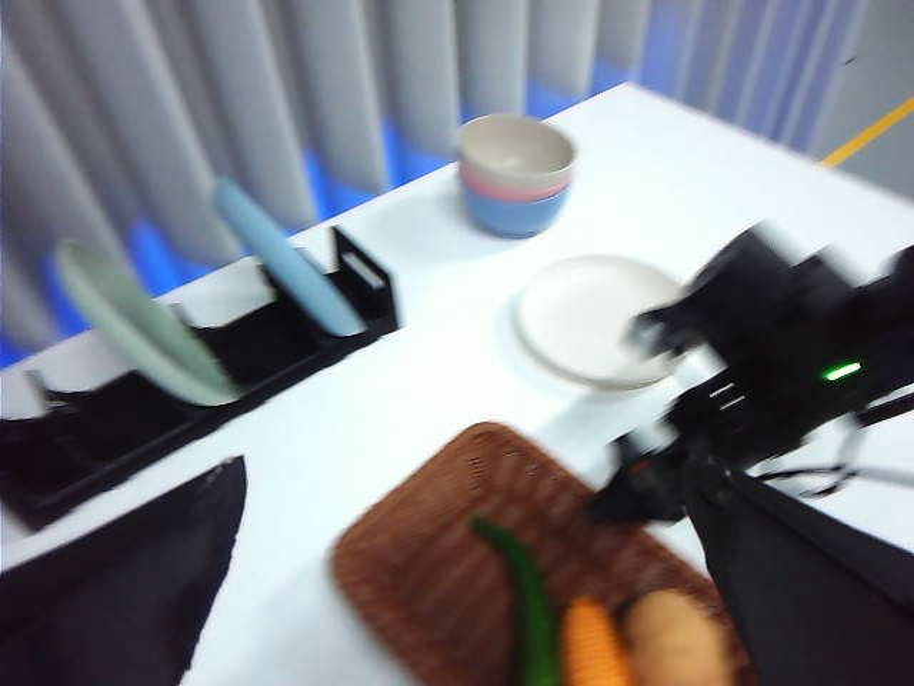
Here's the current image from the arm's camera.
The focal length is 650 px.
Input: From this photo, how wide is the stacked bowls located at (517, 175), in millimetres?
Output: Looks like 140 millimetres.
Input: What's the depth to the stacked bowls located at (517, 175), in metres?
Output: Estimated at 0.758 metres.
